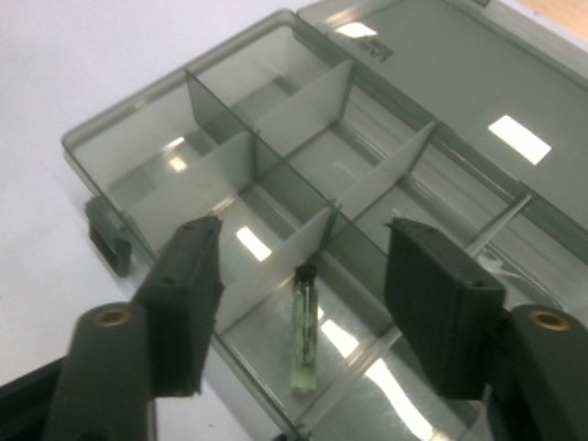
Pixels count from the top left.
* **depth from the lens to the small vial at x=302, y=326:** 6.7 inches
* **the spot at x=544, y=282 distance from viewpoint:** 7.5 inches
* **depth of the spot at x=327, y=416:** 6.3 inches
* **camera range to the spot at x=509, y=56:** 9.9 inches
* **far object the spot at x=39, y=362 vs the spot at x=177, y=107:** The spot at x=177, y=107
